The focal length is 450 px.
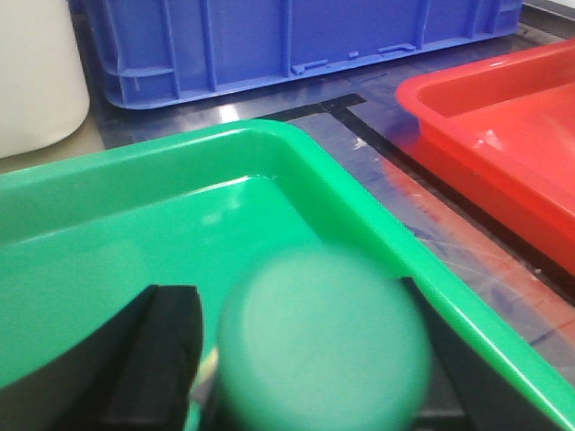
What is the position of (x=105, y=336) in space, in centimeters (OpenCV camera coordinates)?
(-3.4, 2.3, 8.6)

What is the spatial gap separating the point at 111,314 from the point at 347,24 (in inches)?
11.69

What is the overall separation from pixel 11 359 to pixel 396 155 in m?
0.242

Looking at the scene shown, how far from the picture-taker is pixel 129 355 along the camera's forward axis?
0.086m

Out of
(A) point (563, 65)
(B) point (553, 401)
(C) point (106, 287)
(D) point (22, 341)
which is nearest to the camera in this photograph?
(B) point (553, 401)

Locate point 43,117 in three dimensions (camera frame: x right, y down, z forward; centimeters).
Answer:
(-15.7, -6.4, 29.0)

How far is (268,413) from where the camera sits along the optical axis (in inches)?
2.64

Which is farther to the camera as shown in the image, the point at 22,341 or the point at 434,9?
the point at 434,9

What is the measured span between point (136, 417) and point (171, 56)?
295 mm

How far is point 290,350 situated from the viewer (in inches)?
2.86

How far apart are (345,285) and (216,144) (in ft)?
0.654

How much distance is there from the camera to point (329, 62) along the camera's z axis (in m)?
0.392

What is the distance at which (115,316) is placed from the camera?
0.093 metres

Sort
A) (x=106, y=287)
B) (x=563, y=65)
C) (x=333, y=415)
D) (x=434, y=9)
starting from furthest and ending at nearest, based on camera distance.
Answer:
(x=434, y=9) → (x=563, y=65) → (x=106, y=287) → (x=333, y=415)

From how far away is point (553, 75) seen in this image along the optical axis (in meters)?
0.369

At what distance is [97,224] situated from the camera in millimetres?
248

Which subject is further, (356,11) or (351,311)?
(356,11)

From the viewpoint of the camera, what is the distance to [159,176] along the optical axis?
258mm

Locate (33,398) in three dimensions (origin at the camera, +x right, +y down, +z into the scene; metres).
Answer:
(-0.036, 0.026, 0.066)

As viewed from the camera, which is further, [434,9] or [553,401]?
[434,9]

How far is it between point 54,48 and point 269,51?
15.6cm

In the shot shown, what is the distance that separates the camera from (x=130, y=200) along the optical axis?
25.5 cm

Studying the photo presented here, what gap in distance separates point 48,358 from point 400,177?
8.37 inches
